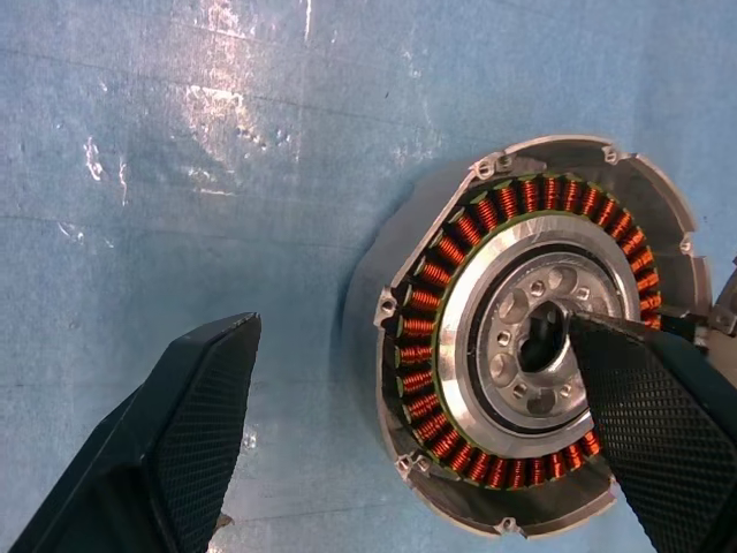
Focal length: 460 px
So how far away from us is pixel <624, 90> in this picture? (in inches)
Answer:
around 6.9 inches
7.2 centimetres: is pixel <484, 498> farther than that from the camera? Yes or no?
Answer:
yes
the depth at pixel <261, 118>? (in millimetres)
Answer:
around 127 millimetres
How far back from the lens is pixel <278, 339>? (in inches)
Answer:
around 5.4 inches
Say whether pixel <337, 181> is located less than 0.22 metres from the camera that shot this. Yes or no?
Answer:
yes
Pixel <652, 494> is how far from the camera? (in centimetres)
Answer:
around 7.4 centimetres
